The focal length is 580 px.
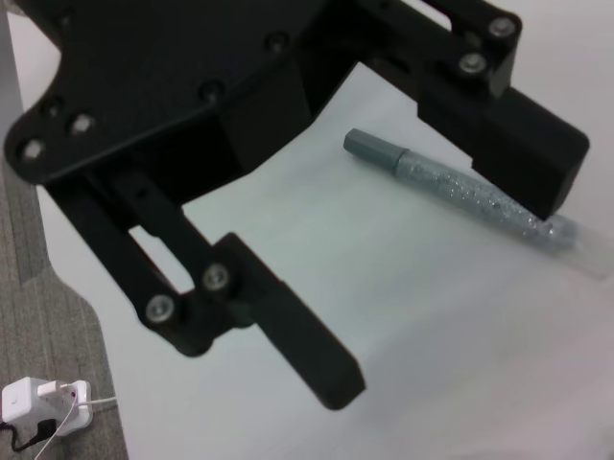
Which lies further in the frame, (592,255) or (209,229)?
(209,229)

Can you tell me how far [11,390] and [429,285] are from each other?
41.88 inches

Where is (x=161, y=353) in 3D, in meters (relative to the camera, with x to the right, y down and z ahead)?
(-0.075, 0.061, 0.289)

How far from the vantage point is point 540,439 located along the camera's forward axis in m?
0.211

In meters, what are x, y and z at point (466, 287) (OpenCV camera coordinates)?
(0.064, 0.024, 0.242)

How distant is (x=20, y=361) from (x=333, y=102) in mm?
1180

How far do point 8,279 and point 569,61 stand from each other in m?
1.387

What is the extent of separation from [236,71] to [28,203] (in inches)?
59.19

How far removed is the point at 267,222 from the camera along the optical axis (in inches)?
11.61

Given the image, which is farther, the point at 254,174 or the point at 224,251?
the point at 254,174

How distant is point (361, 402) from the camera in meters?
0.240

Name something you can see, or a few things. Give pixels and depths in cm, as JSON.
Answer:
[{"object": "glitter glue stick", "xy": [470, 195], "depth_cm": 24.9}]

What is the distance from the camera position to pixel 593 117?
9.87 inches

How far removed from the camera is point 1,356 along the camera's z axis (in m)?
1.275

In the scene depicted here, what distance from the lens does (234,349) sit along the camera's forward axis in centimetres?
27.4

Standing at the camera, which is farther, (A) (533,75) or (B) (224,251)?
(A) (533,75)

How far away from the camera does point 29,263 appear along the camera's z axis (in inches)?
53.51

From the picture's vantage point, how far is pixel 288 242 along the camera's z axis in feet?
0.936
